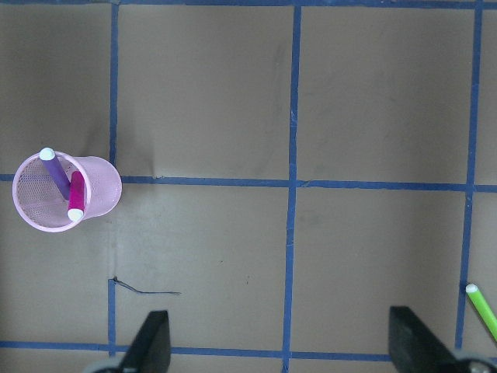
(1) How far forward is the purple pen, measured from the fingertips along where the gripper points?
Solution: 248 mm.
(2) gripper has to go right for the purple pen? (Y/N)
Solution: N.
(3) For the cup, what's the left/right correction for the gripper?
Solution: 190 mm to the left.
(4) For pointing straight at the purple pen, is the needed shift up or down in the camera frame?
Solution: Up.
